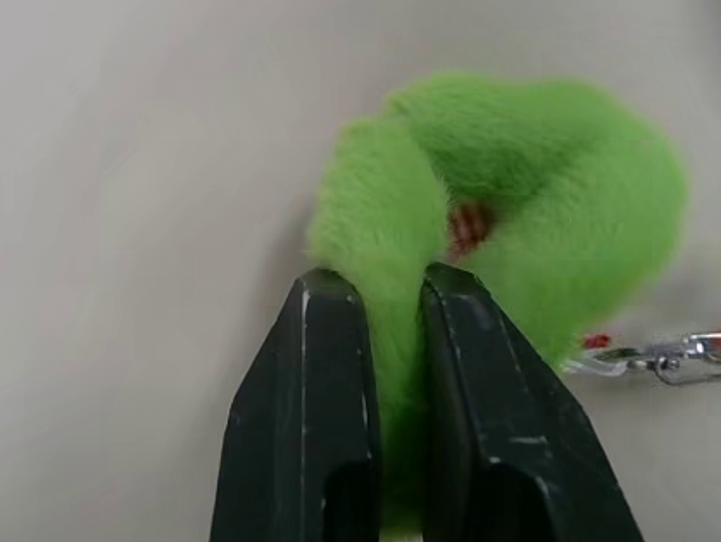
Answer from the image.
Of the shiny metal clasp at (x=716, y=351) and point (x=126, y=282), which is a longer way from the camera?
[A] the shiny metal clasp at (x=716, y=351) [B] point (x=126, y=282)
[B] point (x=126, y=282)
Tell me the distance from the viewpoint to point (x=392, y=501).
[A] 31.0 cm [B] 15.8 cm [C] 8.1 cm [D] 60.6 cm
[C] 8.1 cm
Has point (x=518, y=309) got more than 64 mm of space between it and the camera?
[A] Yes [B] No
[A] Yes
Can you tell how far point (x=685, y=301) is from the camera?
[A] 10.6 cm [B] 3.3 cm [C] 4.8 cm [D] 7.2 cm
[A] 10.6 cm
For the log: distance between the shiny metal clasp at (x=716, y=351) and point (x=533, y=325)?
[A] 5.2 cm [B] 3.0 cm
[B] 3.0 cm
